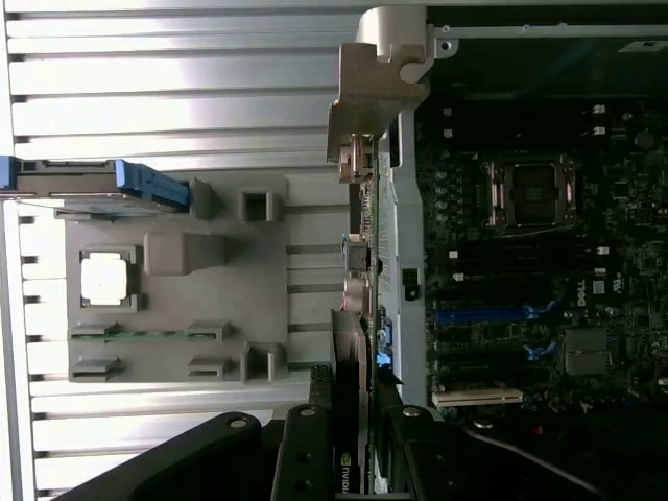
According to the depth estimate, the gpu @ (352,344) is 5.8 inches from the camera.
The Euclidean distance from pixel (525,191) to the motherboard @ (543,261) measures 2.8 inches.
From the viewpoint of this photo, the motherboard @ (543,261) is 15.8 inches away.
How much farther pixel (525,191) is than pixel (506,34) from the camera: 5.9 inches.
